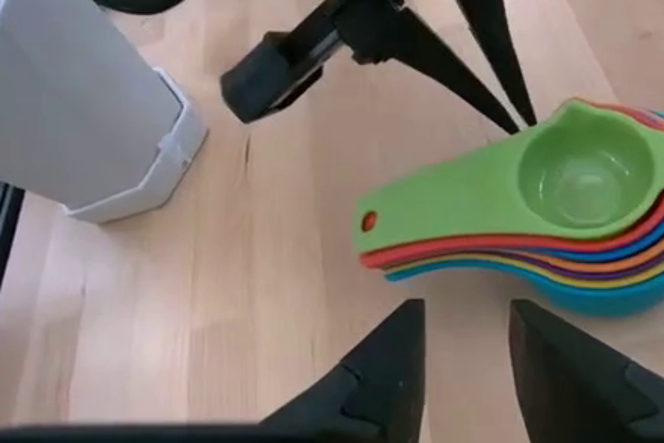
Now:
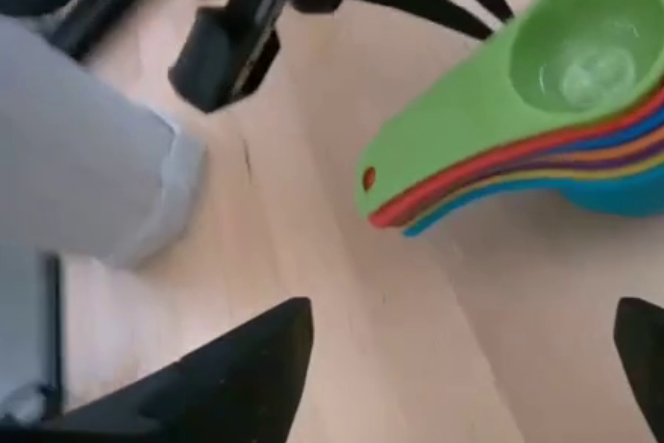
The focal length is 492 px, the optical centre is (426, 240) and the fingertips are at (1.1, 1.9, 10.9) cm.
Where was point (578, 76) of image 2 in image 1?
[572, 192]
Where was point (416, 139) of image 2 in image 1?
[423, 204]
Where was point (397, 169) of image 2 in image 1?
[398, 223]
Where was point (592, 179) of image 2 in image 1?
[561, 282]
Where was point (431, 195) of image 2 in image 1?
[422, 254]
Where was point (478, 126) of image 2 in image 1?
[479, 208]
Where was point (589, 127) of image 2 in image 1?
[569, 241]
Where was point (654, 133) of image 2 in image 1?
[619, 262]
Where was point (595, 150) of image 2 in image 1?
[568, 260]
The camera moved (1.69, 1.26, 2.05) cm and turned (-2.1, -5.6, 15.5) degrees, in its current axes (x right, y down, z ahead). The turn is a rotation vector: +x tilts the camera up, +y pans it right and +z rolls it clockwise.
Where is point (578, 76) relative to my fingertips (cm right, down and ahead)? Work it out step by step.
In image 1: (572, 192)
Lens distortion: small
With the camera's turn undone = (572, 192) rotated by (2.1, 5.6, -15.5) degrees = (605, 127)
Parallax in y = 127 - 76 = 51 px
Pixels from centre = 127 - 240 = -113 px
Depth = (focal length * move down - pixels from centre * move ahead) / parallax = (492 * 1.26 - (-113) * 2.05) / 51 = (619.92 - (-231.65)) / 51 = 851.57 / 51 = 16.7 cm
Right of the camera = (x - centre x) * depth / focal length = (578 - 426) * 16.7 / 492 = 5.2 cm
Down from the camera = (y - centre y) * depth / focal length = (76 - 240) * 16.7 / 492 = -5.6 cm
From the fingertips = (right, down, depth) - fingertips = (5.2, -5.6, 16.7) - (1.1, 1.9, 10.9) = (4.1, -7.5, 5.8) cm
Between the fingers? no
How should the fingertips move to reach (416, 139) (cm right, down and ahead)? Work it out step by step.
In image 1: (423, 204)
Lens distortion: small
With the camera's turn undone = (423, 204) rotated by (2.1, 5.6, -15.5) degrees = (459, 182)
Parallax in x = 459 - 416 = 43 px
Pixels from centre = 459 - 426 = 33 px
Depth = (focal length * move right - pixels from centre * move ahead) / parallax = (492 * 1.69 - 33 * 2.05) / 43 = (831.48 - 67.65) / 43 = 763.83 / 43 = 17.8 cm
Right of the camera = (x - centre x) * depth / focal length = (416 - 426) * 17.8 / 492 = -0.4 cm
Down from the camera = (y - centre y) * depth / focal length = (139 - 240) * 17.8 / 492 = -3.7 cm
From the fingertips = (right, down, depth) - fingertips = (-0.4, -3.7, 17.8) - (1.1, 1.9, 10.9) = (-1.5, -5.6, 6.9) cm
Between the fingers? no
